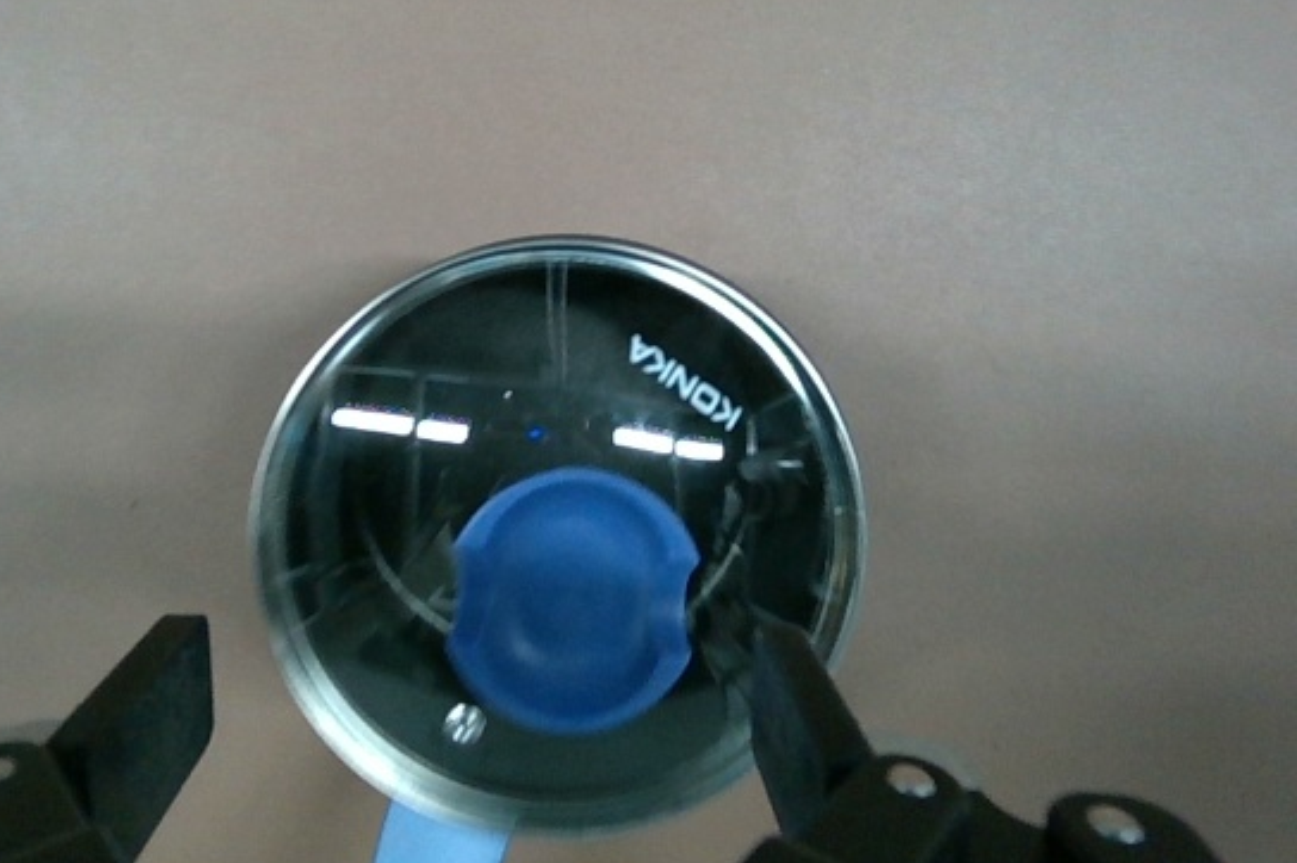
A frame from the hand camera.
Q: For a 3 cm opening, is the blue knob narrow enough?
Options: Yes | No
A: No
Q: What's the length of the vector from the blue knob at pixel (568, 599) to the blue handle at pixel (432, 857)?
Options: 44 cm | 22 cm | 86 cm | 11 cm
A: 11 cm
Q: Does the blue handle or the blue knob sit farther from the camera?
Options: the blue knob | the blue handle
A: the blue handle
